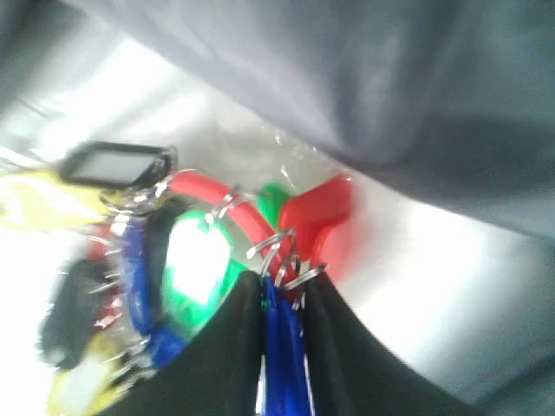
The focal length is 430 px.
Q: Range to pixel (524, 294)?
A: 16.7 centimeters
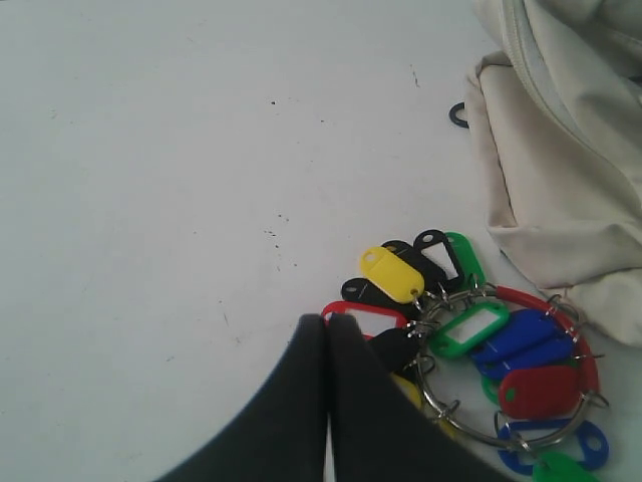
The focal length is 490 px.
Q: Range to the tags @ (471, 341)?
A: 25.0 centimeters
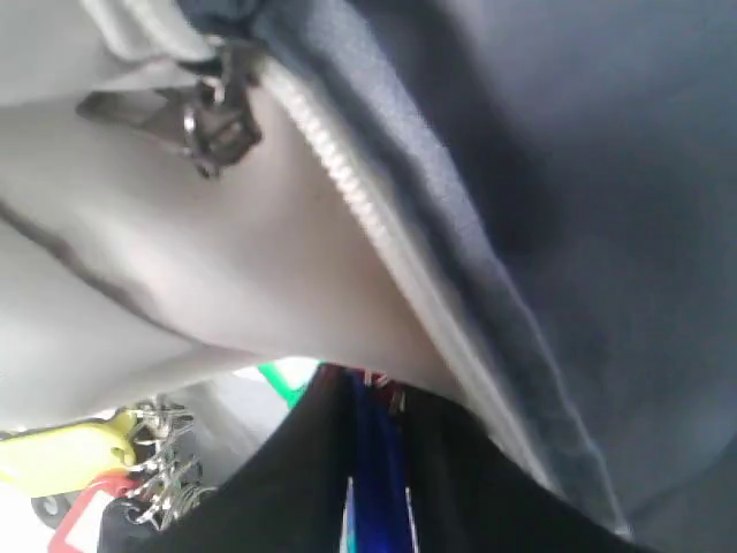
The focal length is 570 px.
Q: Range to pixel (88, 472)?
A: 18.3 centimeters
